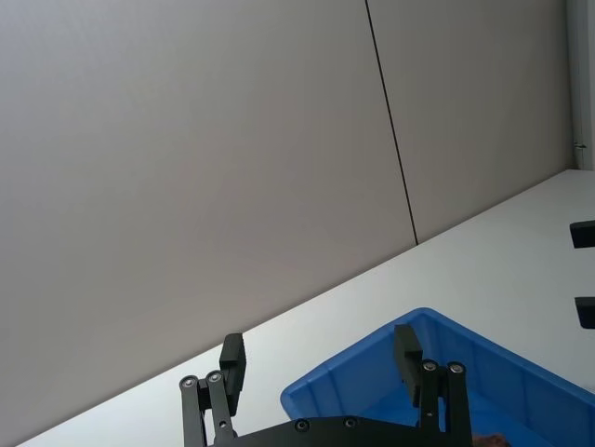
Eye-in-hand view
Q1. Depth reading at the spot at x=170, y=139?
A1. 48.7cm

Q2. Depth reading at the spot at x=434, y=176?
A2. 67.8cm

Q3. Depth reading at the spot at x=60, y=130?
A3. 43.6cm

Q4. Depth reading at the spot at x=55, y=121?
A4. 43.2cm

